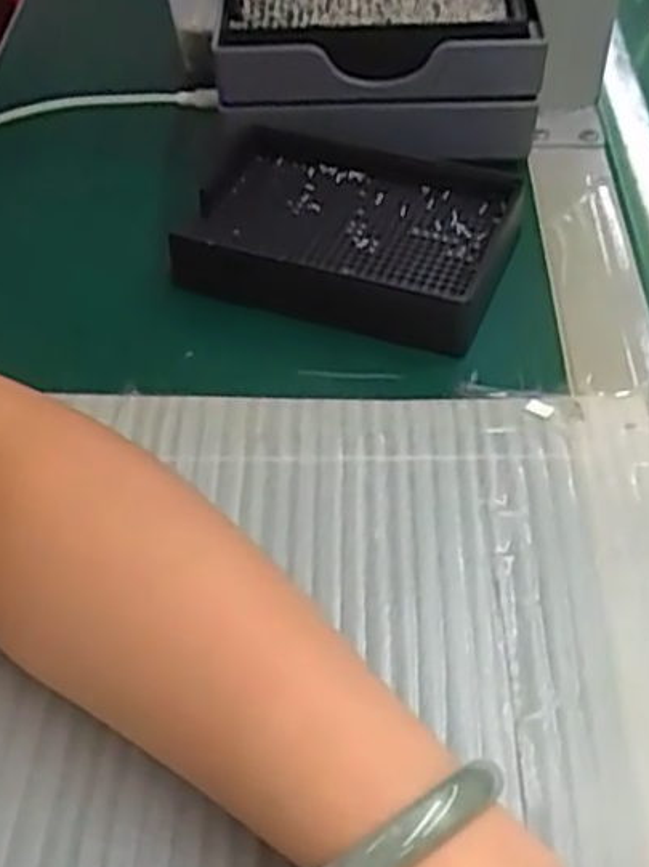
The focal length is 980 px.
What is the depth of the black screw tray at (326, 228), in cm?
44.7
